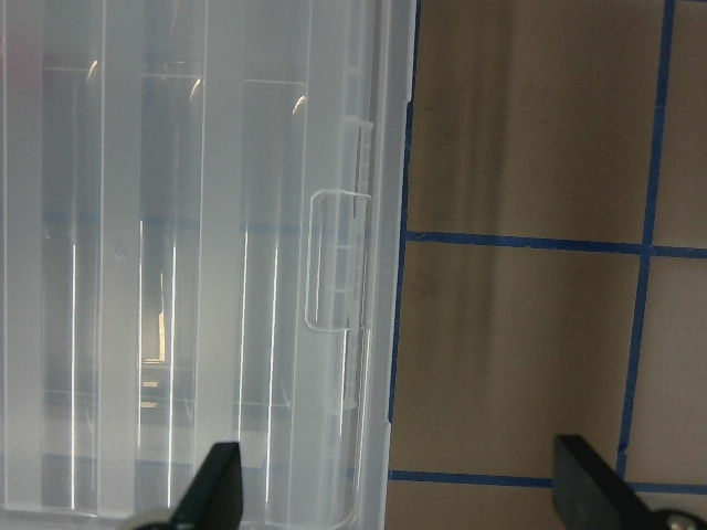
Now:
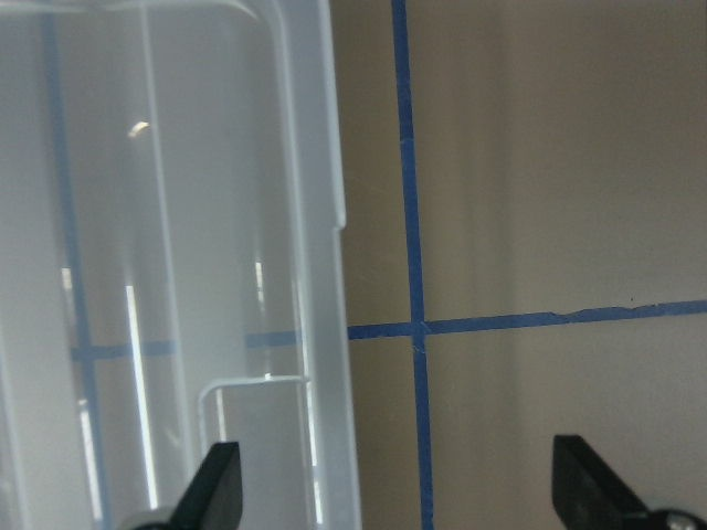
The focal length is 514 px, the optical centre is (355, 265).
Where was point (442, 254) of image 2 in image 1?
[673, 195]
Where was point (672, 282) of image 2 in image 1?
out of view
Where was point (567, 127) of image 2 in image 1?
out of view
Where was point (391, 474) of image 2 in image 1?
[608, 360]
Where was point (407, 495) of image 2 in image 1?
[617, 378]
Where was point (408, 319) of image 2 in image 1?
[639, 242]
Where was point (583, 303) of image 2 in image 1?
out of view
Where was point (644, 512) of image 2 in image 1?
on the gripper
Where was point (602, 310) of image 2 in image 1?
out of view
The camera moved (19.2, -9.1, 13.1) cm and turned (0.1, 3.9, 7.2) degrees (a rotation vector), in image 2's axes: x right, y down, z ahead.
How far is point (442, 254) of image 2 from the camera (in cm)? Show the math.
In image 1: (673, 195)
Lens distortion: small
Without the rotation = (673, 195) rotated by (-0.1, -3.9, -7.2) degrees = (616, 163)
Shift in x = 616 - 442 = 174 px
Pixels from centre = 616 - 355 = 261 px
Depth = (focal length * move right - pixels from centre * move ahead) / shift = (514 * 19.2 - 261 * 13.1) / 174 = (9868.8 - 3419.1) / 174 = 6449.7 / 174 = 37.1 cm
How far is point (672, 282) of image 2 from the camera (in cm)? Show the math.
In image 1: out of view, so can't triangulate
Estimated depth ≈ 38.6 cm
